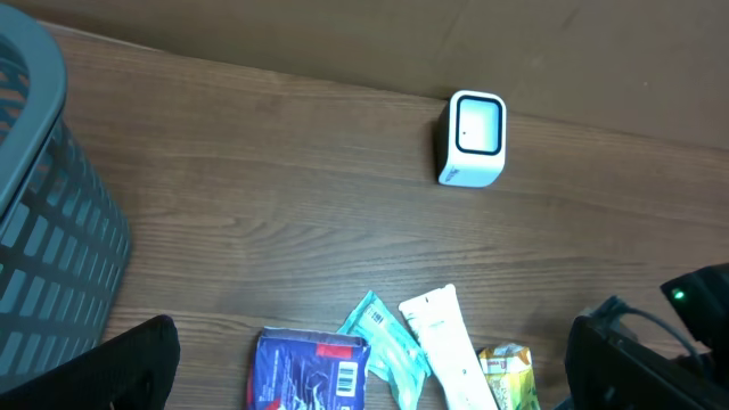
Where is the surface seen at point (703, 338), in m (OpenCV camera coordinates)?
(0.323, 0.127, 0.352)

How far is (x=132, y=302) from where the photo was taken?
1.404 feet

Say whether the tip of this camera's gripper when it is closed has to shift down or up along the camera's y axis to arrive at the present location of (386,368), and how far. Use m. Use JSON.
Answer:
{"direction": "down", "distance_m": 0.158}

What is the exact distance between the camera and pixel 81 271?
12.53 inches

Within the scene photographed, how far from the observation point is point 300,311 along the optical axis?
0.46 metres

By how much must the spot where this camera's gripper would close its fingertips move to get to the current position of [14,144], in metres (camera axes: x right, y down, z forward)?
(-0.187, -0.067, 0.101)

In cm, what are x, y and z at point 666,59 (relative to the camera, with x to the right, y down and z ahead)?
(44.3, -21.6, 53.9)

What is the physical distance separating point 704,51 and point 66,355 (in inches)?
33.51

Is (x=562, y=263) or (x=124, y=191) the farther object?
(x=562, y=263)

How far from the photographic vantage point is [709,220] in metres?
0.66

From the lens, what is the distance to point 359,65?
1.926 ft

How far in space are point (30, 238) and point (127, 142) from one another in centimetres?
29.9

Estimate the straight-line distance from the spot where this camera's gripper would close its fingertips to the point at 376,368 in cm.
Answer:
38.0

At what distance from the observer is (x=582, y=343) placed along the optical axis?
82 mm

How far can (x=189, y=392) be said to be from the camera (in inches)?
15.99

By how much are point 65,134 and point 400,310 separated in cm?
39.1

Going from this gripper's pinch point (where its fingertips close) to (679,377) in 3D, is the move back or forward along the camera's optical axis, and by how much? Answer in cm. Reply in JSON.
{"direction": "back", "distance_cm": 3.1}

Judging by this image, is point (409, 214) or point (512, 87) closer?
point (409, 214)

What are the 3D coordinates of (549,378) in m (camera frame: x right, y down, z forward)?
(0.247, 0.232, 0.494)

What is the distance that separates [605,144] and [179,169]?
722 mm

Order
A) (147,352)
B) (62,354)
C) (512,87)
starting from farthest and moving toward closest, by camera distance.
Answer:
(512,87) → (62,354) → (147,352)

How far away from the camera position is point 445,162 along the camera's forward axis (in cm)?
53.4

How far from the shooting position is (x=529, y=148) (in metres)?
0.64

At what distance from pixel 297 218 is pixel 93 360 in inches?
17.34

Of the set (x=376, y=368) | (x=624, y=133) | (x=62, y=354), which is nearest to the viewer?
(x=62, y=354)

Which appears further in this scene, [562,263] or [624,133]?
[624,133]

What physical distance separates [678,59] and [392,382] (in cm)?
61.0
